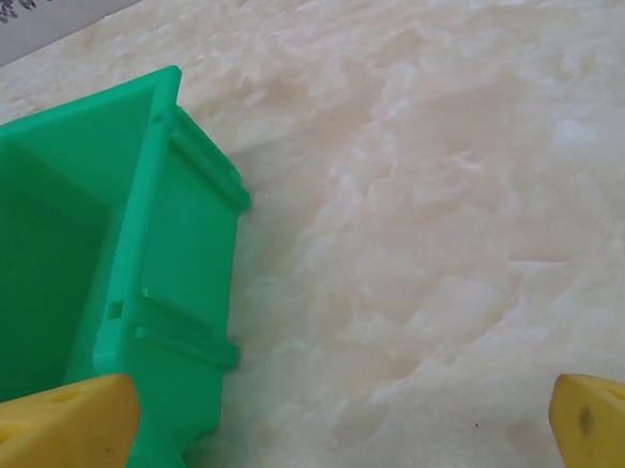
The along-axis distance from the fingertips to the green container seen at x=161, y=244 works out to 0.084 m.
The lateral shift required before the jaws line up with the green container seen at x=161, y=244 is 0.074 m to the left.
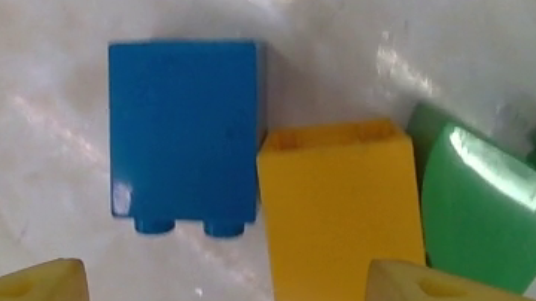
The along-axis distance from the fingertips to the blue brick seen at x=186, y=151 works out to 0.037 m.
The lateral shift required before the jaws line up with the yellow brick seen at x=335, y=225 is 0.022 m to the right.
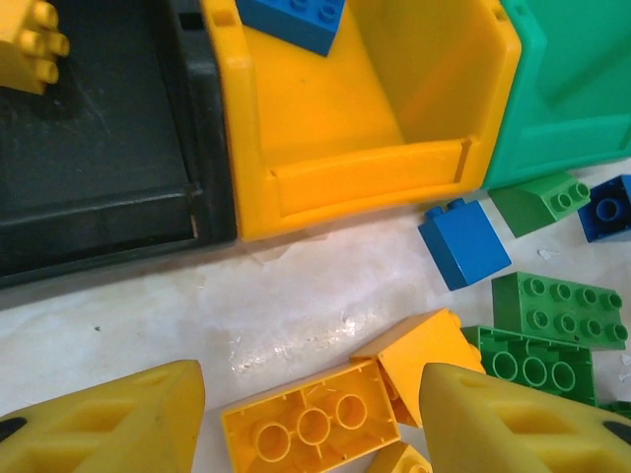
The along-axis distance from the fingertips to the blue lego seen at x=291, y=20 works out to 0.171 m.
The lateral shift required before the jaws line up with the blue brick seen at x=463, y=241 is 0.077 m to the right.
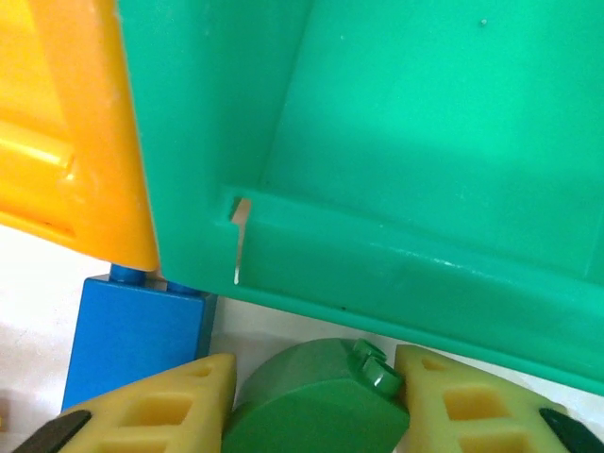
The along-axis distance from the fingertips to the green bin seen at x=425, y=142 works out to 0.037 m.
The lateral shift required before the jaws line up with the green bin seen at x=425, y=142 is 0.035 m to the right.
